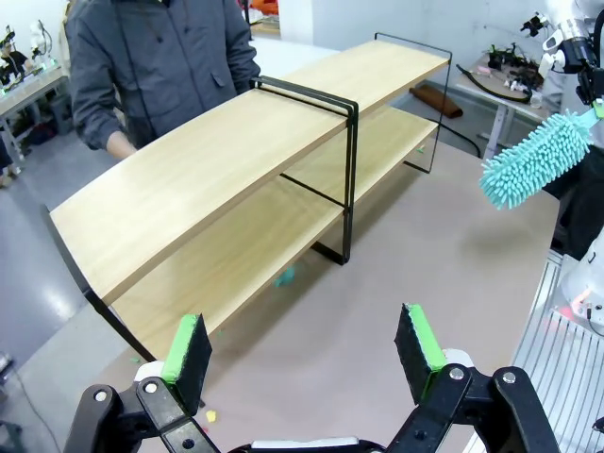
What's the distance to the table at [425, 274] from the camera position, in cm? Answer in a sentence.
The camera sees the table at [425, 274] at a depth of 68.5 centimetres.
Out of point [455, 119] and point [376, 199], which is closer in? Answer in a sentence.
Comparing point [455, 119] and point [376, 199], the smaller distance from the camera belongs to point [376, 199].
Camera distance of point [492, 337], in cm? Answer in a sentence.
The range from the camera to point [492, 337] is 57.0 centimetres.
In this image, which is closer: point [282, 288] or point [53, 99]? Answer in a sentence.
Comparing how far point [282, 288] and point [53, 99] are from the camera, the nearer is point [282, 288].
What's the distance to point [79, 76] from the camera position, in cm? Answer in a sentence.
The camera's distance to point [79, 76] comes out to 61.3 centimetres.
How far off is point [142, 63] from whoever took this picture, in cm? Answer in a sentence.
Point [142, 63] is at a depth of 66.8 centimetres.
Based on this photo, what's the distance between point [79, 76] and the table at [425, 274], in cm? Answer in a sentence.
The straight-line distance between point [79, 76] and the table at [425, 274] is 89.3 centimetres.
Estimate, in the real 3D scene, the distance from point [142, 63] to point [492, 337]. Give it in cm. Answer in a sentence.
The 3D distance between point [142, 63] and point [492, 337] comes to 95.3 centimetres.
